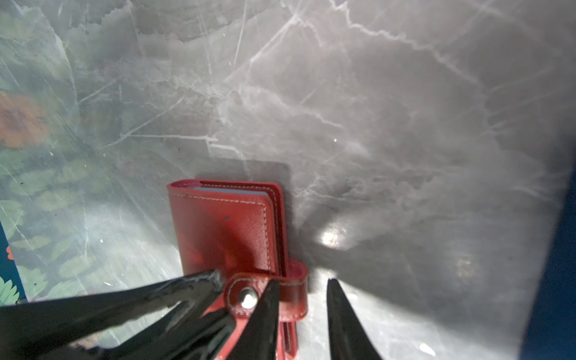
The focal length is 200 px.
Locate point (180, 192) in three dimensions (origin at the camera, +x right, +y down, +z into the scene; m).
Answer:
(-0.064, 0.009, 0.111)

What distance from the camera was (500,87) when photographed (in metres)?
0.066

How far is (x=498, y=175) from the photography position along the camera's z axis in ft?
0.233

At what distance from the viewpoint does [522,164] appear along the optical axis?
0.223ft

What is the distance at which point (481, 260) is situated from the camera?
0.078m

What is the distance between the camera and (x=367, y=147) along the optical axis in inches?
3.41

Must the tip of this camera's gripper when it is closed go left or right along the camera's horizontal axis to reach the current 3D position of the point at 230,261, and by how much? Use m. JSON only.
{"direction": "left", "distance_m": 0.035}

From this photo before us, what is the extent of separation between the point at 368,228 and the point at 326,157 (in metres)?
0.037

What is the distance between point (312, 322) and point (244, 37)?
5.84 inches

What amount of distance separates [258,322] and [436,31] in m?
0.111

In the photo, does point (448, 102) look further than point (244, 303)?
No

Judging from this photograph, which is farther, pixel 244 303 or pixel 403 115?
pixel 244 303

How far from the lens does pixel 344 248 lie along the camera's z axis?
0.328ft

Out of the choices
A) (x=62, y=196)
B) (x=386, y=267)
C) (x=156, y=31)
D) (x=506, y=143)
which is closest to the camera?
(x=506, y=143)

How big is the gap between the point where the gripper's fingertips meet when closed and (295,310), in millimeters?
11

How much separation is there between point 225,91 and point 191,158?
0.048 m

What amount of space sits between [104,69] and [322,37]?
0.168 metres

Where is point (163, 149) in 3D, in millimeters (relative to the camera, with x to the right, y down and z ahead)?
(-93, -17, 140)

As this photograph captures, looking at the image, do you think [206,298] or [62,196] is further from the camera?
[62,196]

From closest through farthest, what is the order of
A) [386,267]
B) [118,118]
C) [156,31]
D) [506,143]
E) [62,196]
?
1. [506,143]
2. [386,267]
3. [156,31]
4. [118,118]
5. [62,196]

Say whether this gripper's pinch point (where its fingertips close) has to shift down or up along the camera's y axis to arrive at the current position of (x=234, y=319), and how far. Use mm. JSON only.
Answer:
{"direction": "down", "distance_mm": 17}

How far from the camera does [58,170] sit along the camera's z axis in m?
0.217

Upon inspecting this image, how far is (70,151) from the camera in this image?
197 mm

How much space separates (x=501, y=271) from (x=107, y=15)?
0.831ft

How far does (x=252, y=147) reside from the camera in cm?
11.0

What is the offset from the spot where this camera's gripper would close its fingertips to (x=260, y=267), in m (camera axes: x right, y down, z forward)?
(-0.019, -0.008, 0.006)

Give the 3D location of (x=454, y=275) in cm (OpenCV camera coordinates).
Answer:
(6.5, 3.9, 8.3)
